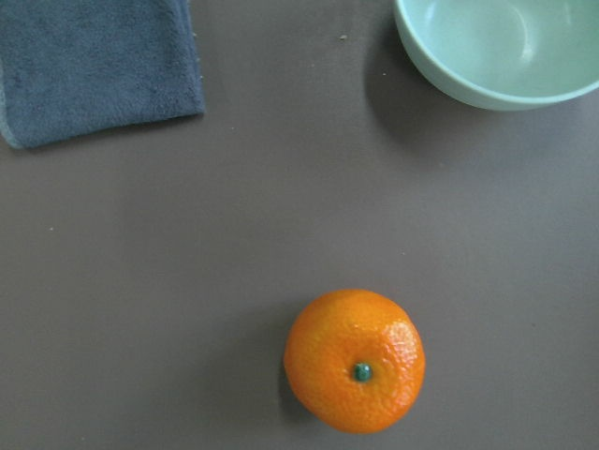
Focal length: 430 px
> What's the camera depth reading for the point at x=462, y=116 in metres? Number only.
0.274
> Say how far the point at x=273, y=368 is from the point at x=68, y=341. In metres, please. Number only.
0.125
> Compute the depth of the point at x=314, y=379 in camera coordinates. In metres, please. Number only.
0.208
